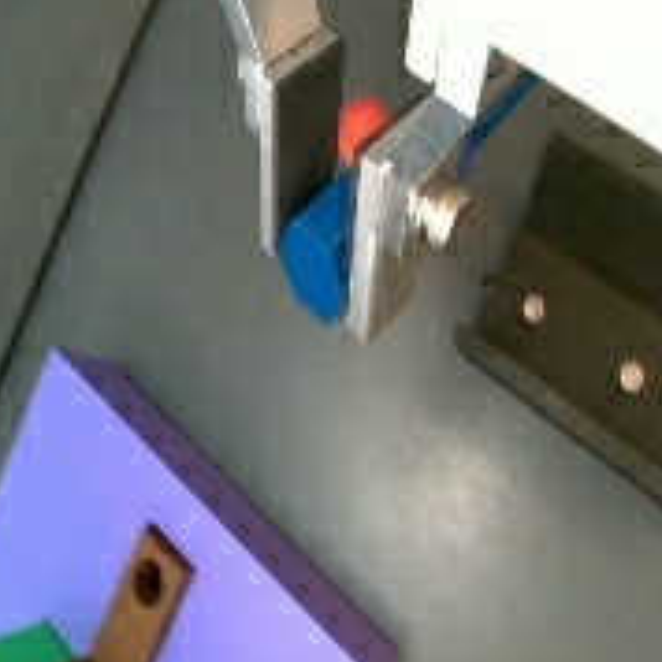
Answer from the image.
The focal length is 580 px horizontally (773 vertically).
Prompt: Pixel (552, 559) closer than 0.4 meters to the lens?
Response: Yes

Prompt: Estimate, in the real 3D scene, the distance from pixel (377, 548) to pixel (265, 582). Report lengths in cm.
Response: 6.9 centimeters

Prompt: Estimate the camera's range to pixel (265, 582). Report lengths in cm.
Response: 27.9 centimeters

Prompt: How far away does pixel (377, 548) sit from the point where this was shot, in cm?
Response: 31.8 centimeters

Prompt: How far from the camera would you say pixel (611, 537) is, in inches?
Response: 11.3 inches

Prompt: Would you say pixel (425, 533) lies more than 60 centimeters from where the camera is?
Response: No

